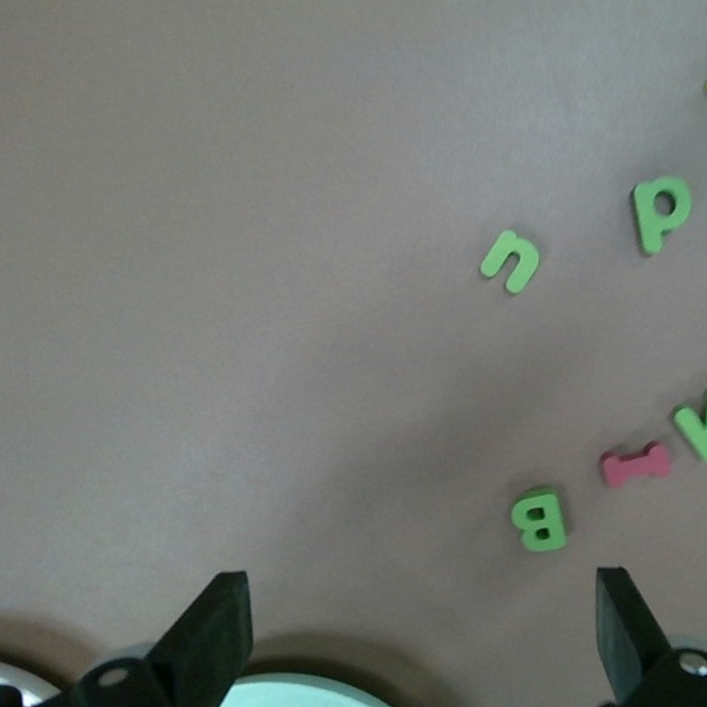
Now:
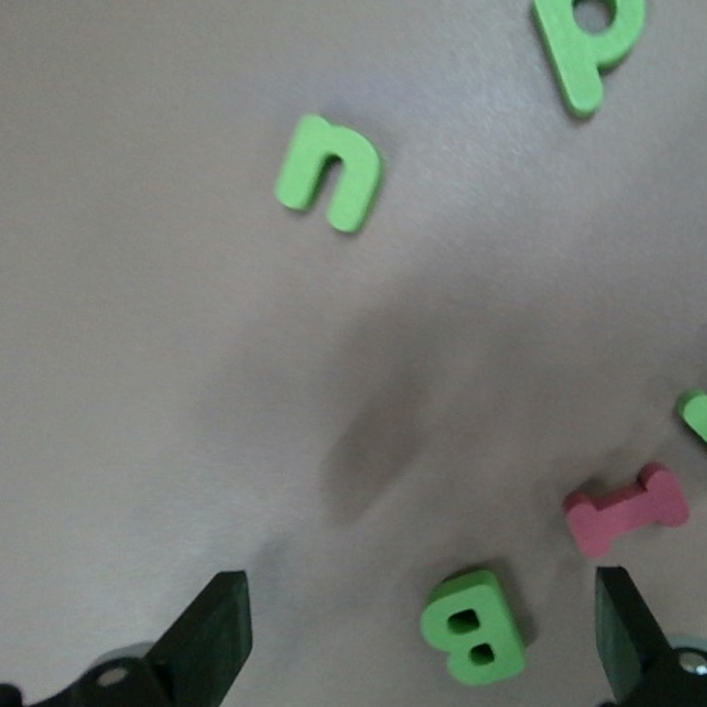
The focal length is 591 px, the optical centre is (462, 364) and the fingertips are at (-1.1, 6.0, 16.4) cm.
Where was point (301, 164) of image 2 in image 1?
[498, 255]
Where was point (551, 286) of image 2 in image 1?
[614, 338]
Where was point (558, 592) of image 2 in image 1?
[591, 504]
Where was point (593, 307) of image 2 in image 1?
[635, 354]
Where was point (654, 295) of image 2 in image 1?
[669, 351]
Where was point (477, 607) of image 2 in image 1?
[544, 506]
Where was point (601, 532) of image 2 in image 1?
[620, 475]
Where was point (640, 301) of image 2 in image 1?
[662, 353]
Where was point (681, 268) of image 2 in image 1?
[686, 339]
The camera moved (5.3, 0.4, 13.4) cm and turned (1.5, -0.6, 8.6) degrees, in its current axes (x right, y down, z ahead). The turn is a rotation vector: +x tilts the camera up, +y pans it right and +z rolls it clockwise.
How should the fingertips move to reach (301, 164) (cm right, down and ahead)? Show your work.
Same point in image 1: (498, 255)
Lens distortion: small
Without the rotation = (498, 255) rotated by (-1.5, 0.6, -8.6) degrees = (489, 266)
Disparity in x = 489 − 301 = 188 px
Pixels from centre = 489 − 462 = 27 px
Depth = (focal length × move right − pixels from centre × move ahead) ÷ disparity = (591 × 5.3 − 27 × 13.4) ÷ 188 = (3132.3 − 361.8) ÷ 188 = 2770.5 ÷ 188 = 14.7 cm
Right of the camera = (x − centre x) × depth ÷ focal length = (301 − 462) × 14.7 ÷ 591 = -4.0 cm
Down from the camera = (y − centre y) × depth ÷ focal length = (164 − 364) × 14.7 ÷ 591 = -5.0 cm
From the fingertips = (right, down, depth) − fingertips = (-4.0, -5.0, 14.7) − (-1.1, 6.0, 16.4) = (-2.9, -11.0, -1.7) cm
Between the fingers? no
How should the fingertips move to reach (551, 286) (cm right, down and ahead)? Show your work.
Same point in image 1: (614, 338)
Lens distortion: small
Without the rotation = (614, 338) rotated by (-1.5, 0.6, -8.6) degrees = (616, 330)
Disparity in x = 616 − 551 = 65 px
Pixels from centre = 616 − 462 = 154 px
Depth = (focal length × move right − pixels from centre × move ahead) ÷ disparity = (591 × 5.3 − 154 × 13.4) ÷ 65 = (3132.3 − 2063.6) ÷ 65 = 1068.7 ÷ 65 = 16.4 cm
Right of the camera = (x − centre x) × depth ÷ focal length = (551 − 462) × 16.4 ÷ 591 = 2.5 cm
Down from the camera = (y − centre y) × depth ÷ focal length = (286 − 364) × 16.4 ÷ 591 = -2.2 cm
From the fingertips = (right, down, depth) − fingertips = (2.5, -2.2, 16.4) − (-1.1, 6.0, 16.4) = (3.6, -8.2, 0.0) cm
Between the fingers? no
